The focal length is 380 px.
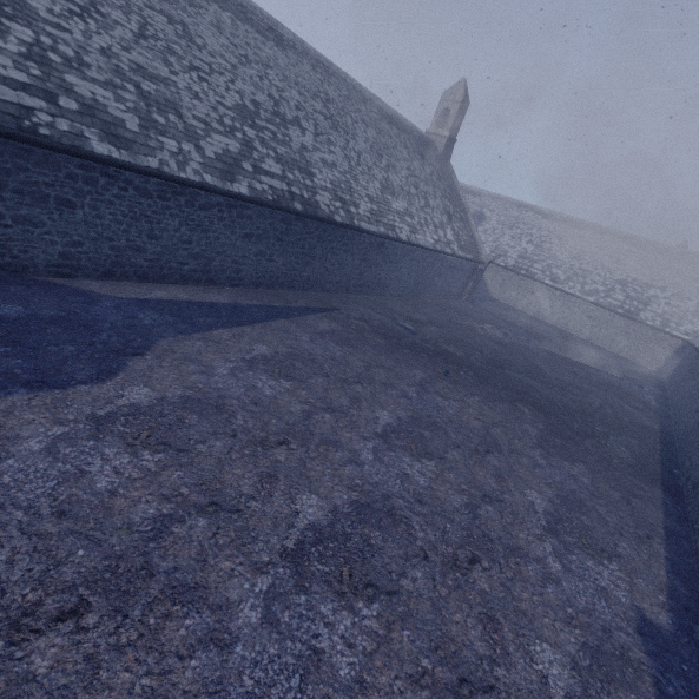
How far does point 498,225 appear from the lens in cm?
3703

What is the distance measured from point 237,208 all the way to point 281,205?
1.45m

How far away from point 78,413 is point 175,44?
11.4 m

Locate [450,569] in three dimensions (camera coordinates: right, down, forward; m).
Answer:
(1.36, 2.96, 5.04)

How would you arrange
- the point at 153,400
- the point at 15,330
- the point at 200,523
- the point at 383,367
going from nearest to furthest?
the point at 200,523, the point at 153,400, the point at 15,330, the point at 383,367

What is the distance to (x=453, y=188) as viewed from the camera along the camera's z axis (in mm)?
26193

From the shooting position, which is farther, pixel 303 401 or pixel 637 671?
pixel 303 401

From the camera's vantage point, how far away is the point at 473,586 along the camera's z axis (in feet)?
16.1

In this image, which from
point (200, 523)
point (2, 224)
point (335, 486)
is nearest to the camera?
point (200, 523)

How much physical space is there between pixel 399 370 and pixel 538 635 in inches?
272

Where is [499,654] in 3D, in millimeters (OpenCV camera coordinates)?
(1679, 3423, 4196)

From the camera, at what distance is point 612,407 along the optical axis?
591 inches

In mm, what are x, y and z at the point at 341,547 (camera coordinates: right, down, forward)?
(-104, 2513, 4770)

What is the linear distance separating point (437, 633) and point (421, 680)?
571mm

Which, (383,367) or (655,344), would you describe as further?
(655,344)

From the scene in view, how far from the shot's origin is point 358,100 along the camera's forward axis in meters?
19.3

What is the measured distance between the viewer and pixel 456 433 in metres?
8.58

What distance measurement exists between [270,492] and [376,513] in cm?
158

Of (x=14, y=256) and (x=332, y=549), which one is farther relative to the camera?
(x=14, y=256)

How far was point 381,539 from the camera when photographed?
511 centimetres

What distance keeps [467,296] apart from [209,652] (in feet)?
85.3

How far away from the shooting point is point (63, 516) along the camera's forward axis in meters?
3.96

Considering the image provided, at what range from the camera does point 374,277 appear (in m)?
17.9
